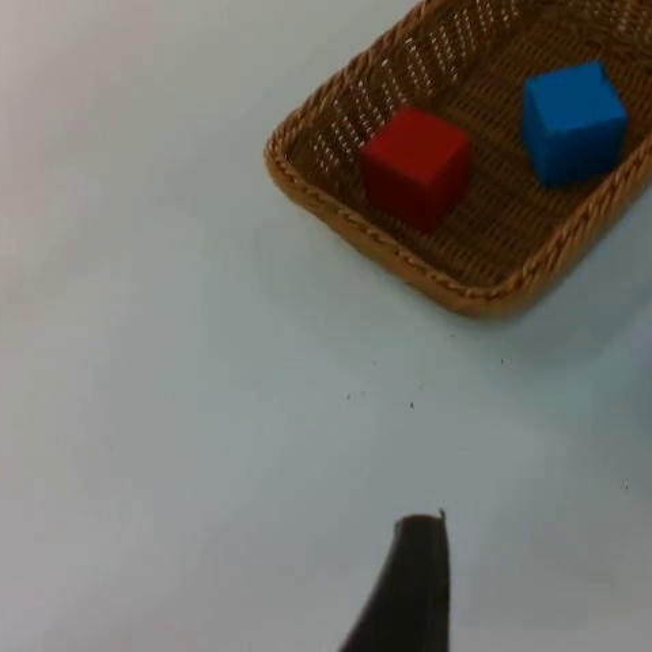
Query: Without touching the camera, which way should the blue cube at (575, 118) be moved sideways so that it's centred horizontally in the frame?
Result: left
Query: From the viewpoint of the camera, is the basket at (457, 60) to the right or left of the blue cube at (575, 118)?
Result: left
Query: Which direction, right or left, gets the blue cube at (575, 118) over to the red cube at (417, 156)?
Result: left
Query: From this view, does the red cube at (417, 156) appear narrower than 180 millimeters? Write 1 for yes and 0 for no.
Result: 1
Query: Is the blue cube at (575, 118) less broad than 39 millimeters? Write 1 for yes and 0 for no.
Result: 0
